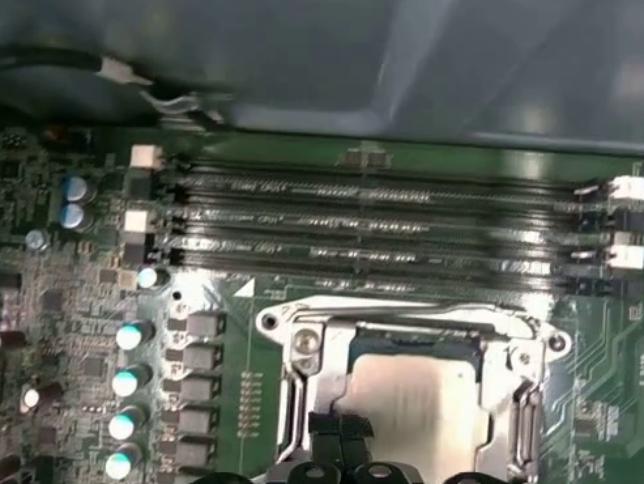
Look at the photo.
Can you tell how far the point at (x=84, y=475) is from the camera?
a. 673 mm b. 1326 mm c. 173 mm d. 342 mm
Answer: c. 173 mm
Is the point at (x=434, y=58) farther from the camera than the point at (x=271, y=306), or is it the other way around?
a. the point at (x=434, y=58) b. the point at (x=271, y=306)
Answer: b. the point at (x=271, y=306)
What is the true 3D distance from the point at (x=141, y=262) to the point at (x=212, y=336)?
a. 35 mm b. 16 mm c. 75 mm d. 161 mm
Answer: a. 35 mm
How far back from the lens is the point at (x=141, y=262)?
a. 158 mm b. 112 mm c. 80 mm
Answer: a. 158 mm
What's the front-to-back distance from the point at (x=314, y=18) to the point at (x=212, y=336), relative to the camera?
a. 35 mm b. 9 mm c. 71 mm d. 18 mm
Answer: c. 71 mm
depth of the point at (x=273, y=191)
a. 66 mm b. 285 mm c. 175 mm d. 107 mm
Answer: c. 175 mm
